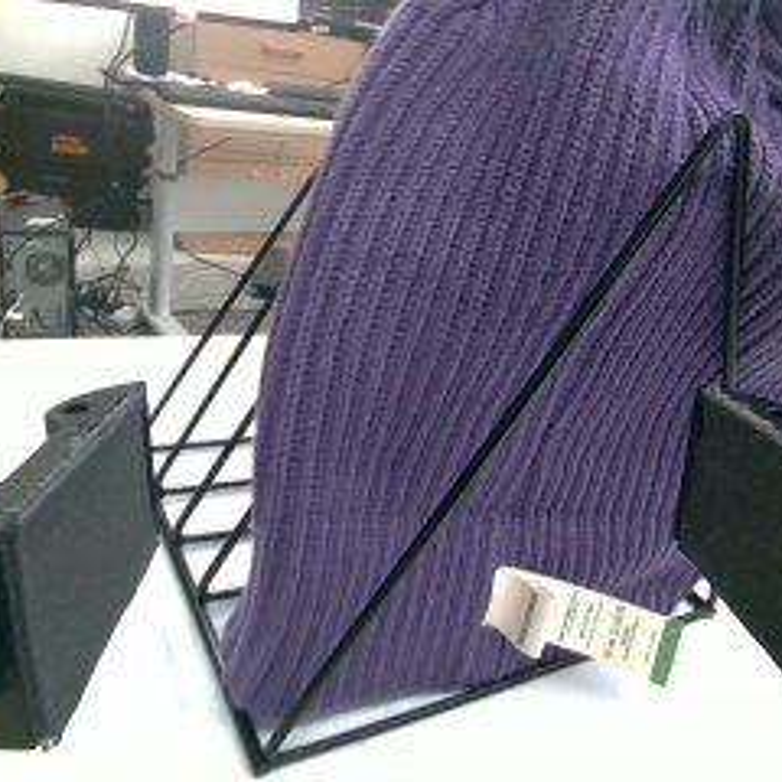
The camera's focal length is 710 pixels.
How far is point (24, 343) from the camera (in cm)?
42.5
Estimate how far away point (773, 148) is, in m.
0.18
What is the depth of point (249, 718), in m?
0.20
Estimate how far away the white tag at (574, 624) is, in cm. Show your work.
Actual size ≈ 5.8 cm
Edge pixels: (490, 604), (677, 650)
Size in the image = √((677 − 490)² + (650 − 604)²) = 193 px
Distance = focal length × actual size ÷ size in the image = 710 × 5.8 ÷ 193 = 21.3 cm
